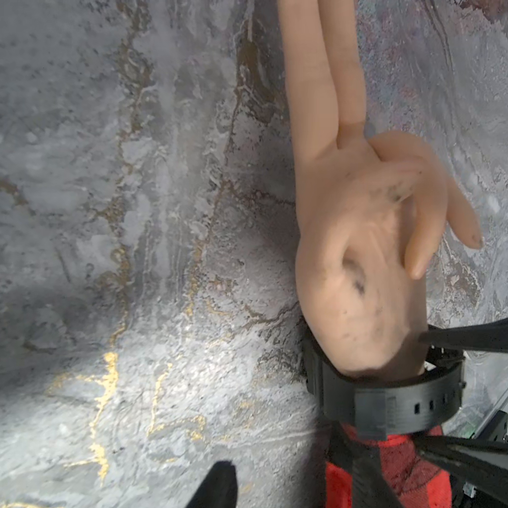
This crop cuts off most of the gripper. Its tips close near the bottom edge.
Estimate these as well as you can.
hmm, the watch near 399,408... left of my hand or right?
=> right
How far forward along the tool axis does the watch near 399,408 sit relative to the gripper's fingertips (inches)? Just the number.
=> 1.7
